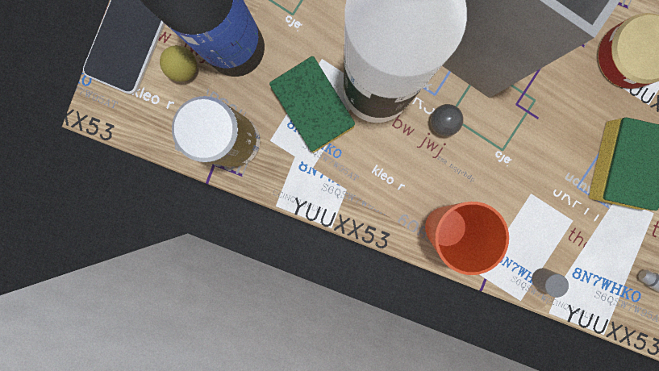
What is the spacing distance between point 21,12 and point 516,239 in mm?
1484

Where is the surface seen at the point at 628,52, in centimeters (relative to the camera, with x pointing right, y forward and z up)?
(35.9, 48.4, 15.9)

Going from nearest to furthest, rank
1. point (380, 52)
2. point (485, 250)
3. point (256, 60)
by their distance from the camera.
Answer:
point (380, 52) → point (485, 250) → point (256, 60)

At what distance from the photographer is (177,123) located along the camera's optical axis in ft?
1.354

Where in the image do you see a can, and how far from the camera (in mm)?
(214,132), 412 mm

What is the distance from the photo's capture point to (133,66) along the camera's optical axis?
1.736 feet

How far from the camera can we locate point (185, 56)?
1.636 feet

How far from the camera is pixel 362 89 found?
381 mm

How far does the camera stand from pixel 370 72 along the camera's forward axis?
31.6 centimetres

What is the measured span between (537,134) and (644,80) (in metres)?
0.132

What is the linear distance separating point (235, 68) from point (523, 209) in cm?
40.3

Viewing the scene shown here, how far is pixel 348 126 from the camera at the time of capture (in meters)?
0.501

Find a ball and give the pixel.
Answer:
[177,63]

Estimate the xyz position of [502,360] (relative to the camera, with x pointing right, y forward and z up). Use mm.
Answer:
(505, 1171, -510)

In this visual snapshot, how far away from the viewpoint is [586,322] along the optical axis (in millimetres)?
523

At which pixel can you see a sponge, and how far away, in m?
(633, 164), 0.484 m

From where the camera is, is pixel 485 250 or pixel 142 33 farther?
pixel 142 33

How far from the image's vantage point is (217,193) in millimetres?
1238

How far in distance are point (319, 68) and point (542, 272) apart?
0.378 meters
